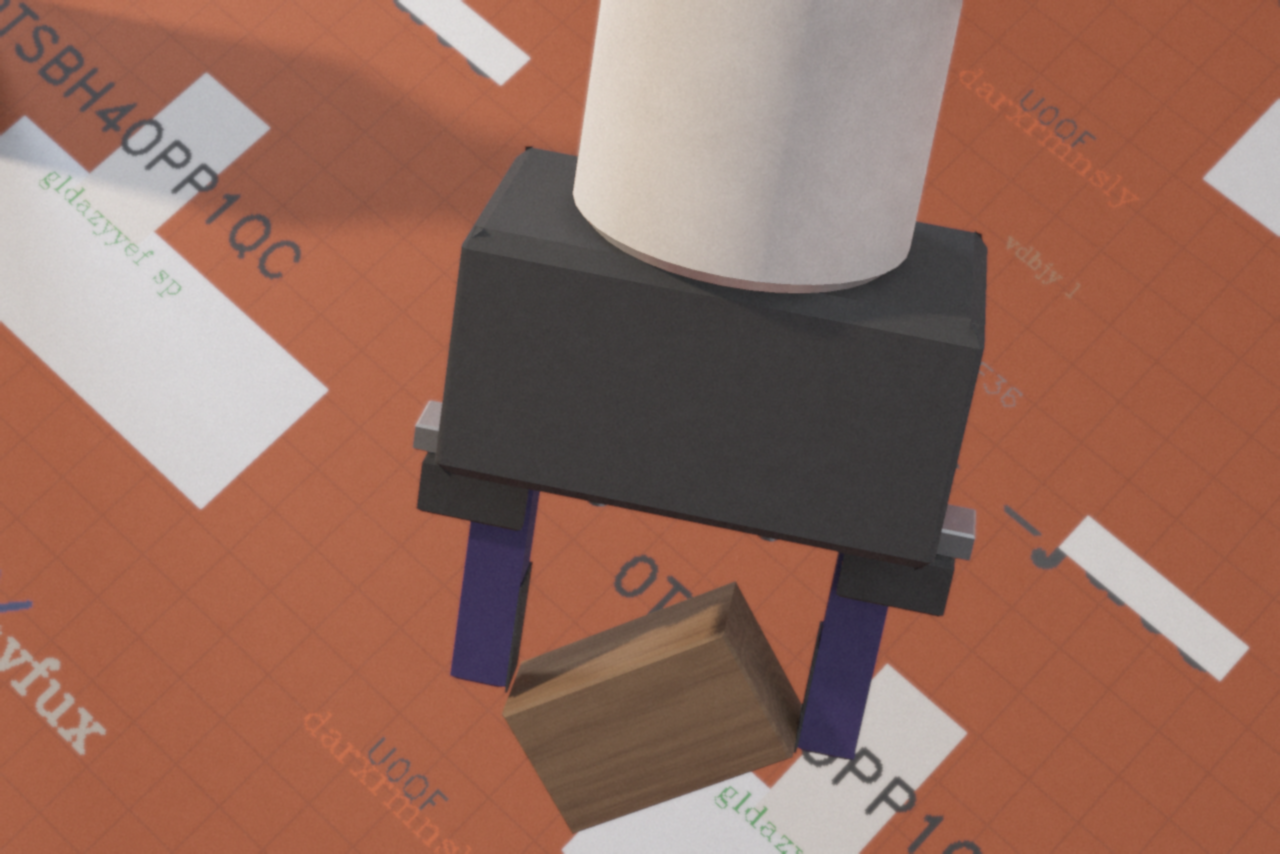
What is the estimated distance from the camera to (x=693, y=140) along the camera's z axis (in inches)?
16.02

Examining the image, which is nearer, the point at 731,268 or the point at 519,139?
the point at 731,268

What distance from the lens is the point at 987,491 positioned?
73.4 centimetres

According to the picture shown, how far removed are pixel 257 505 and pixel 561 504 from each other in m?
0.097

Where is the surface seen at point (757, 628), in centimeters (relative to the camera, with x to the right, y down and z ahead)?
(2.5, 4.3, 49.2)

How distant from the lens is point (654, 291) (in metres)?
0.424

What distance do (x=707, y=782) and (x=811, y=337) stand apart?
11.2 cm

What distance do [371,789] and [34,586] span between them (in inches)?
5.01

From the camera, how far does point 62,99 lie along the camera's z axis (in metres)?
0.794

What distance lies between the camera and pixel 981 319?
16.91 inches

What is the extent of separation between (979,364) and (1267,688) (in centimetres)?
32.8

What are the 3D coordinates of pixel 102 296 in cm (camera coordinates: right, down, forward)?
(-17.8, -4.3, 76.5)

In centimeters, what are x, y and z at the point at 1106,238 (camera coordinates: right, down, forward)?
(15.5, -6.3, 76.7)

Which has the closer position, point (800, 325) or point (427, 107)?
point (800, 325)

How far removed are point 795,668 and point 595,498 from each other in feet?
0.920

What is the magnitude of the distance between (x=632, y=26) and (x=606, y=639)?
14.5 centimetres

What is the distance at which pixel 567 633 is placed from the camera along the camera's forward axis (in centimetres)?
71.8

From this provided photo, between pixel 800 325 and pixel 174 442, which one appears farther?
pixel 174 442

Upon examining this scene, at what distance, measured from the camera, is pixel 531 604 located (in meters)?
0.722

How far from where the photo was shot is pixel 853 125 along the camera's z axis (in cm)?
40.6

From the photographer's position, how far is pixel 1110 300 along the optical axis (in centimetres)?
75.9
